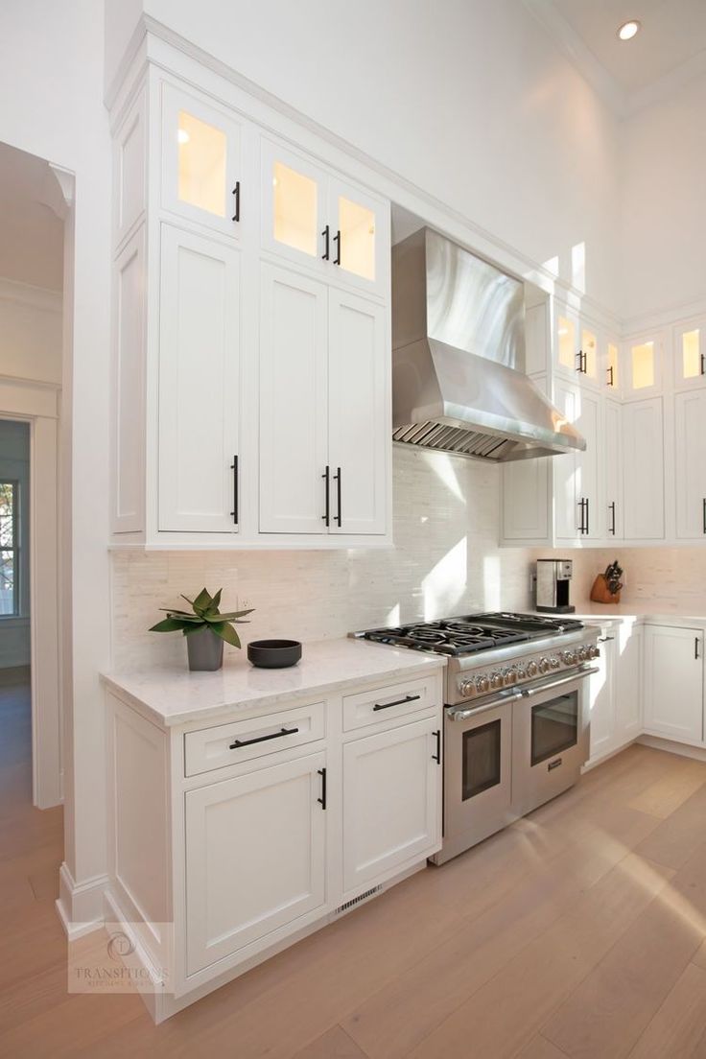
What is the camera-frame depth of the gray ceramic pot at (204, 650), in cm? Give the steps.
Edge pixels: (204, 628), (204, 672)
Physical span parallel to the image plane ≈ 16.9 cm
Apparent span = 672 − 628 = 44 px
Focal length ≈ 550 px
Depth = focal length × physical span / apparent span = 550 × 16.9 / 44 = 211.2 cm
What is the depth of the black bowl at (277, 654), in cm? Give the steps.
Edge pixels: (246, 654), (302, 654)
Physical span parallel to the image plane ≈ 21.6 cm
Apparent span = 302 − 246 = 56 px
Depth = focal length × physical span / apparent span = 550 × 21.6 / 56 = 212.1 cm
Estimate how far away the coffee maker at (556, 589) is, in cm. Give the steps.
Edge pixels: (554, 558), (555, 613)
Physical span parallel to the image plane ≈ 37.8 cm
Apparent span = √((555 − 554)² + (613 − 558)²) = 55 px
Depth = focal length × physical span / apparent span = 550 × 37.8 / 55 = 378.0 cm
